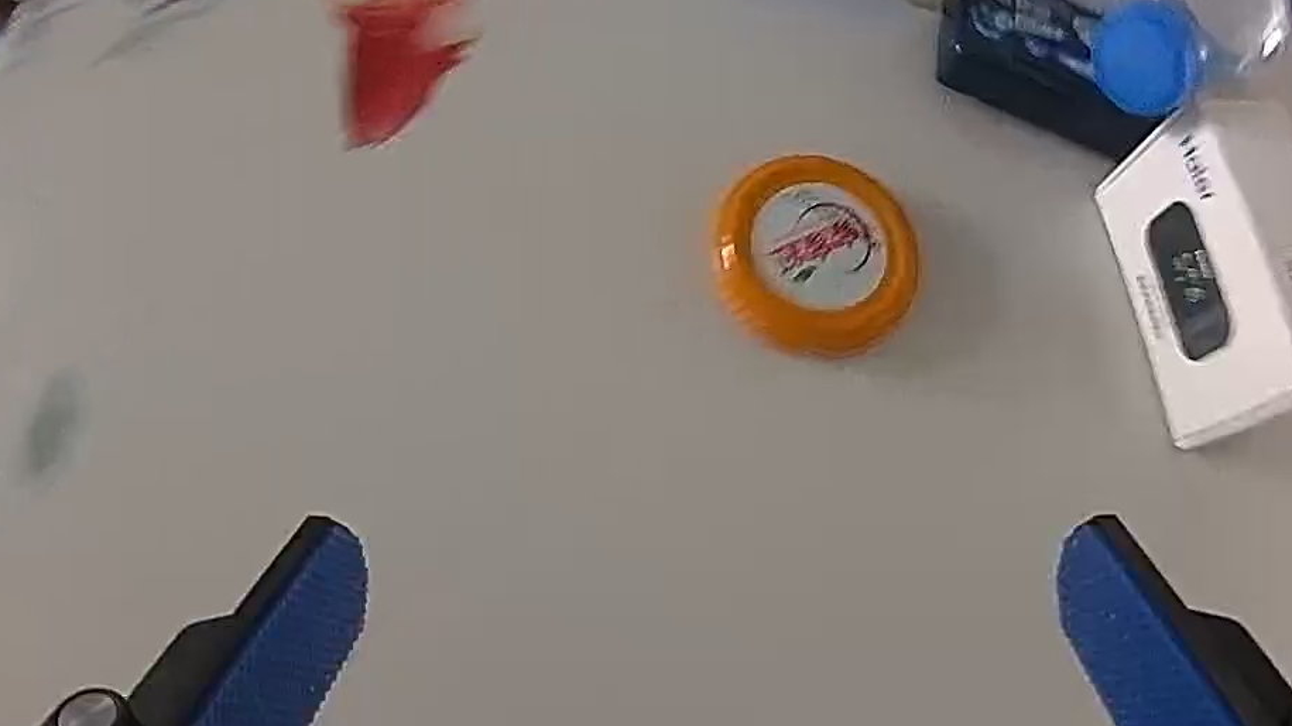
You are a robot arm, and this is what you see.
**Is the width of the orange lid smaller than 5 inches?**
yes

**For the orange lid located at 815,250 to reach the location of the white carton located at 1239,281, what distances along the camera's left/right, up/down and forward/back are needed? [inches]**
4 right / 0 down / 1 back

